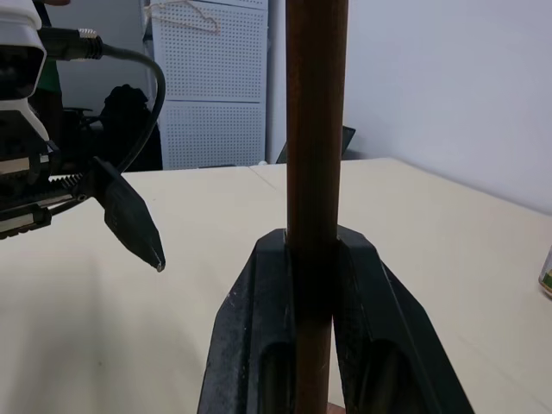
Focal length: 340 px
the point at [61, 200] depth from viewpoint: 181 mm
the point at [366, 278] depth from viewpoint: 68 mm
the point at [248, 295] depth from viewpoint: 68 mm
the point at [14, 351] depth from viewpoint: 241 mm
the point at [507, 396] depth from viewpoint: 238 mm
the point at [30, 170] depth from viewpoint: 157 mm
